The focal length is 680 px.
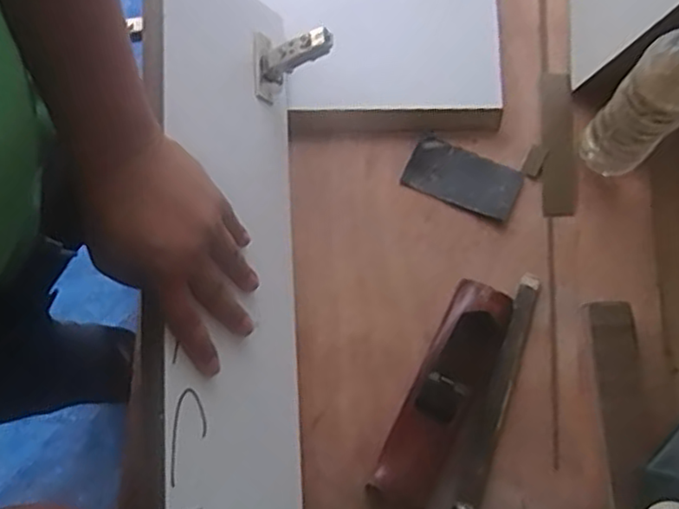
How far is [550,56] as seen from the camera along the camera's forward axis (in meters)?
0.661

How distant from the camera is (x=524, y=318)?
0.585 m

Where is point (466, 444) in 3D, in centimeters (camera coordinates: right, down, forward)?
(10.3, 15.5, 55.3)

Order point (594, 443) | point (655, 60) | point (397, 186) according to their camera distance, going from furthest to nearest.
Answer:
point (397, 186), point (594, 443), point (655, 60)

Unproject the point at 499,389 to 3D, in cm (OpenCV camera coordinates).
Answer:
(13.2, 11.3, 57.0)

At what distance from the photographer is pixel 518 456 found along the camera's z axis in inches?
22.17

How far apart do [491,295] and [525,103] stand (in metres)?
0.194

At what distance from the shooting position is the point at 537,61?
2.176 feet

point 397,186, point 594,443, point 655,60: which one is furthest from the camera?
point 397,186

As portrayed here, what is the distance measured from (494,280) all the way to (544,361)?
0.257 ft

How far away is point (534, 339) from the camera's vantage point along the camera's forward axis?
1.914 ft

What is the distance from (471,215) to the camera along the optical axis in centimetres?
61.6

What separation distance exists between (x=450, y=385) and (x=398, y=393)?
4.5 centimetres

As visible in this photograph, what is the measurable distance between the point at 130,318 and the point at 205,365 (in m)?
0.811

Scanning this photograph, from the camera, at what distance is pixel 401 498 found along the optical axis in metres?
0.532

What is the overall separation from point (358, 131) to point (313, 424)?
269 millimetres

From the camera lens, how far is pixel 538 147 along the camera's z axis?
24.80 inches

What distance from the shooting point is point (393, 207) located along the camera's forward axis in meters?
0.620

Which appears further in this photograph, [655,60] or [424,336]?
[424,336]

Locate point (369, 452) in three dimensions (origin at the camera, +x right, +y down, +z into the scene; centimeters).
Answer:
(2.4, 16.4, 55.7)

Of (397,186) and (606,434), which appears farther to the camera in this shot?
(397,186)

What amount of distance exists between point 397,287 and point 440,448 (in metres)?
0.139
